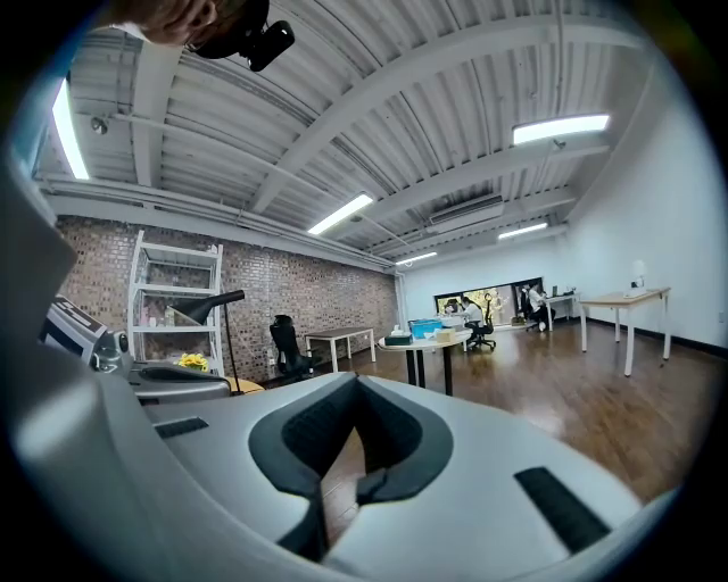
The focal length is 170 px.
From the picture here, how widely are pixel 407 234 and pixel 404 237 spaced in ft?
0.379

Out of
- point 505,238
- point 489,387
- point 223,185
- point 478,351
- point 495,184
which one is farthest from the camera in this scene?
point 505,238

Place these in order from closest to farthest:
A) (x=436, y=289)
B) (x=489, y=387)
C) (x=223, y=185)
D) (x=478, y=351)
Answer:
(x=489, y=387), (x=223, y=185), (x=478, y=351), (x=436, y=289)

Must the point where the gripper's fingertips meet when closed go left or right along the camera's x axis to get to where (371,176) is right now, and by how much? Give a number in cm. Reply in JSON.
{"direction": "right", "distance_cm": 18.7}

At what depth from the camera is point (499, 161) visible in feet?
5.766

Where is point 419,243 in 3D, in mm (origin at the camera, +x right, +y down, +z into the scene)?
(1635, -1137, 4521)

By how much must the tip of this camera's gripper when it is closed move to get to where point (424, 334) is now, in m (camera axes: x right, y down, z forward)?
(0.665, 0.452, 1.533)

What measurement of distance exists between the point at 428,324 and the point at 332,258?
127.78 inches

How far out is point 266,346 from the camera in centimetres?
268.5

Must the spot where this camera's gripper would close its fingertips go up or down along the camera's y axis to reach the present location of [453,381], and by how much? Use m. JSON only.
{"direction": "down", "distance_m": 1.298}

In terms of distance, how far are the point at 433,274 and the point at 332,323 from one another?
3943mm

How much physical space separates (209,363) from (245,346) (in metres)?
0.881

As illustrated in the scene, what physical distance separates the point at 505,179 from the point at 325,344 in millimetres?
5066

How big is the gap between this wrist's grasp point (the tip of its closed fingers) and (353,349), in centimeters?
460.8

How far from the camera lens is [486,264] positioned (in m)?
4.771

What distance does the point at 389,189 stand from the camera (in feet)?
9.053

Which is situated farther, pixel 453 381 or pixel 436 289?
pixel 436 289

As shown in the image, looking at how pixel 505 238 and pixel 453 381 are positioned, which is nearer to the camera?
pixel 453 381

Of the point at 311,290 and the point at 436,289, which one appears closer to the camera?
the point at 311,290

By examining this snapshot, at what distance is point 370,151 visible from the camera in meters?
1.945

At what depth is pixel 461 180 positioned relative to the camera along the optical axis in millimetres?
2157

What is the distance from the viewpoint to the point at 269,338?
9.025 ft

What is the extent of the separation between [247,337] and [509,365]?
4197 millimetres

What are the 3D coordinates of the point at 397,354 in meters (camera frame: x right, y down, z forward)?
(0.941, 1.730, 4.059)

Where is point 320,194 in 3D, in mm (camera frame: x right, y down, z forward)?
(-678, -1545, 2707)

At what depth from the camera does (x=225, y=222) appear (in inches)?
94.80

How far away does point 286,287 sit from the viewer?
10.598 ft
